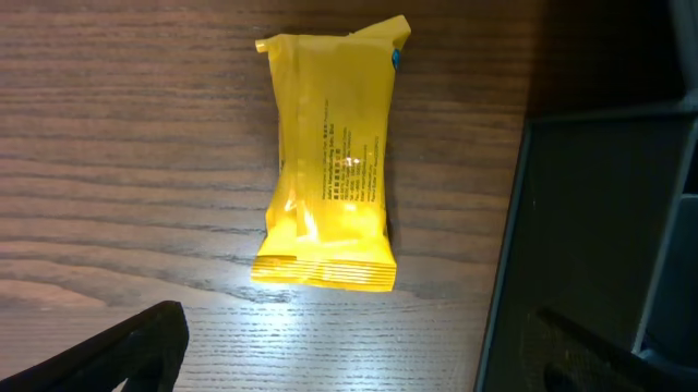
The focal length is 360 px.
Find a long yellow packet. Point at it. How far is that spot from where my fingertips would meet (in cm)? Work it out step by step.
Where the fingertips would meet: at (348, 322), depth ≈ 9.5 cm
Long yellow packet: at (325, 246), depth ≈ 15.2 cm
Forward = object depth - fingertip depth = 15.2 - 9.5 = 5.7 cm
Right of the fingertips ≈ -1.0 cm
Down from the fingertips ≈ -1.2 cm
Total distance = sqrt(forward^2 + right^2 + down^2) = sqrt(5.7^2 + (-1.0)^2 + (-1.2)^2) = 5.9 cm
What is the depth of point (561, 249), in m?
0.133
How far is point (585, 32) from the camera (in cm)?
16.0
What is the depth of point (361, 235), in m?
0.150
